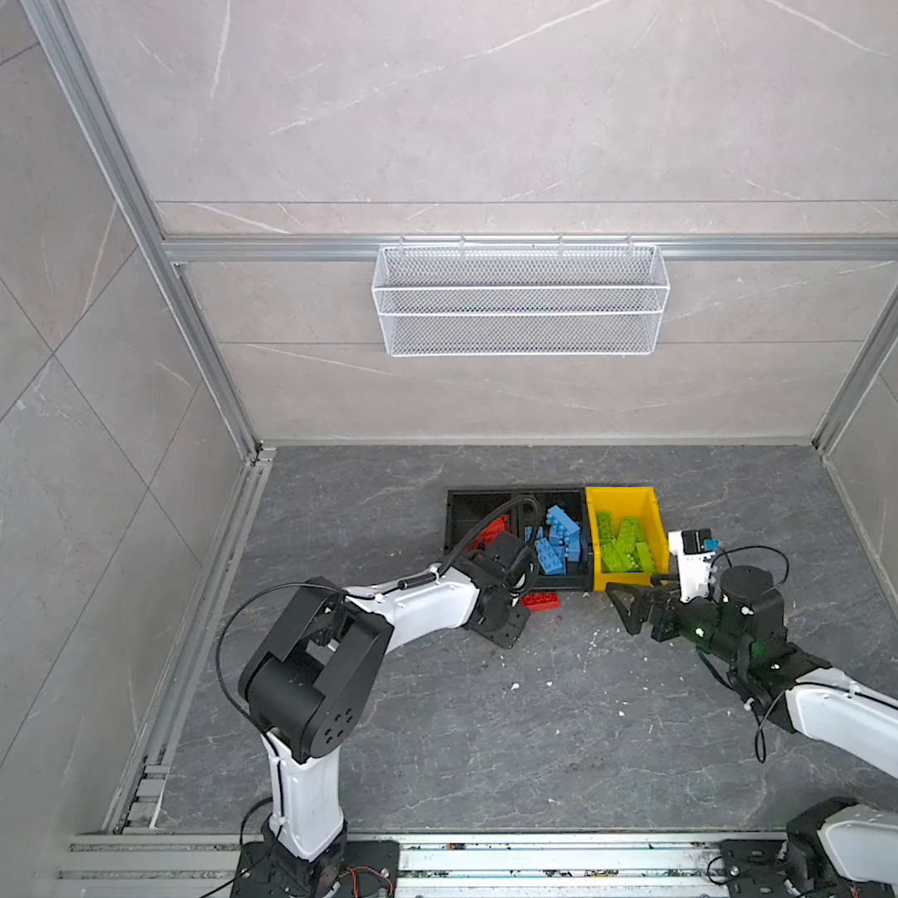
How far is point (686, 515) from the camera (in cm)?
112.0
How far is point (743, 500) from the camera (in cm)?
114.7
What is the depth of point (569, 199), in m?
0.888
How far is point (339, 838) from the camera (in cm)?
66.3
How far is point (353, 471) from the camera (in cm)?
119.2
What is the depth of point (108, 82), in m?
0.776
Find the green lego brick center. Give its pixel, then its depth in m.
(619, 555), 1.034 m
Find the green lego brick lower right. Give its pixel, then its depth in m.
(646, 556), 1.019 m
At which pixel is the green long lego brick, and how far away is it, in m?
(629, 529), 1.055 m
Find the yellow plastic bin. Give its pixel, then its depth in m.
(642, 504), 1.073 m
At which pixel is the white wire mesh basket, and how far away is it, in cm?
(428, 307), 90.3 cm
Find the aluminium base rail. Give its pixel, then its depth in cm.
(113, 897), 73.5 cm
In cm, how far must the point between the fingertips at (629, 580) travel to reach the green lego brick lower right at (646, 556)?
17.2
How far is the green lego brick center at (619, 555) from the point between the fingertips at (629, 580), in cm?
17.7
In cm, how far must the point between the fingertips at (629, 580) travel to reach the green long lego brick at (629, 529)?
20.9
